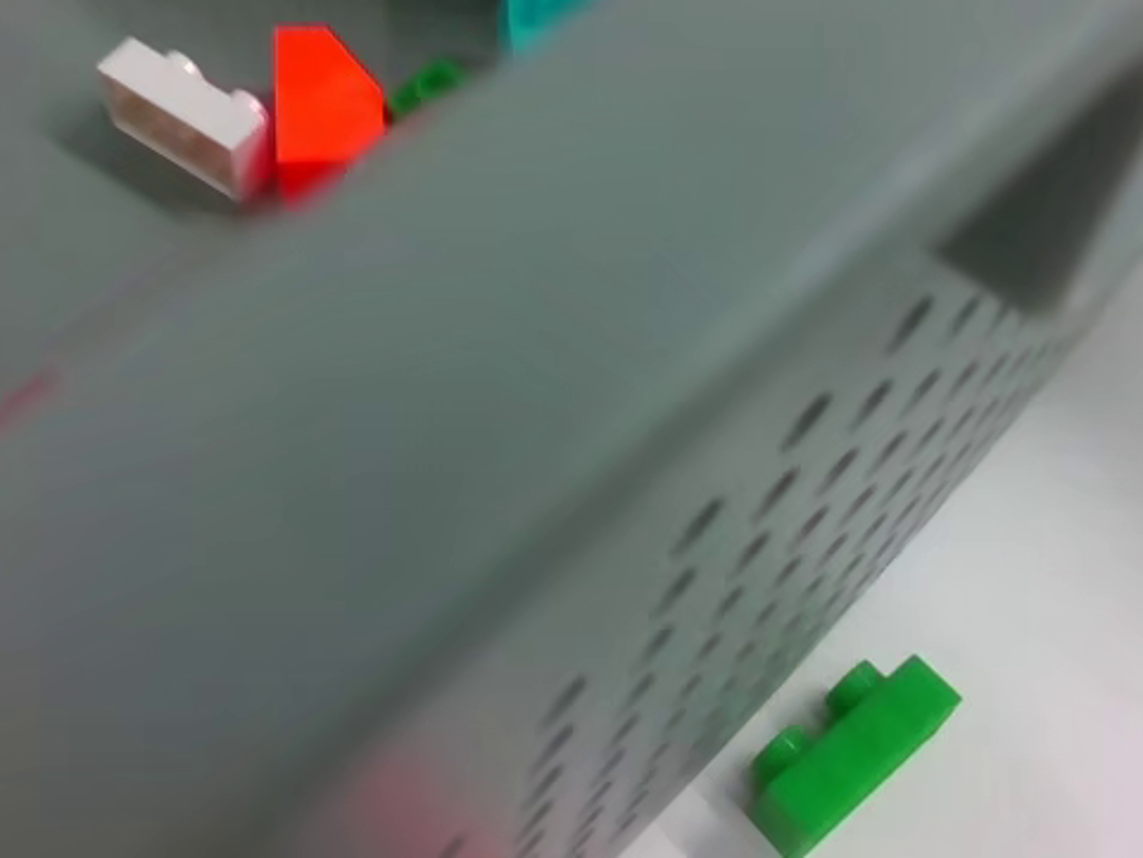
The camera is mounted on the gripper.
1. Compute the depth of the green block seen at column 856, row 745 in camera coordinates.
The camera is 20.8 centimeters from the green block seen at column 856, row 745.
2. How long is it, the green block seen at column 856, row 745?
That's around 3.4 centimeters.
